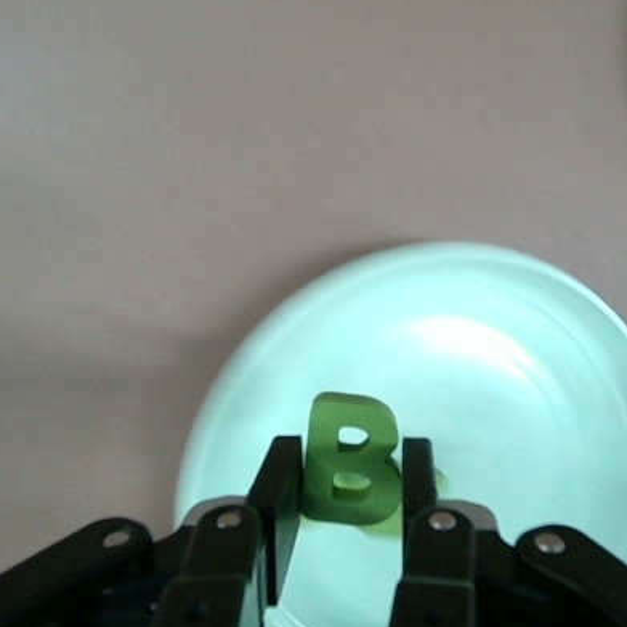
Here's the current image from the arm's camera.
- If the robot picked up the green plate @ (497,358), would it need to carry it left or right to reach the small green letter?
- Left
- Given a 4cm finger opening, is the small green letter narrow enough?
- Yes
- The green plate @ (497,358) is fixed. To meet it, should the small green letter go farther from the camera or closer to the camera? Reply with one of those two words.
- Farther
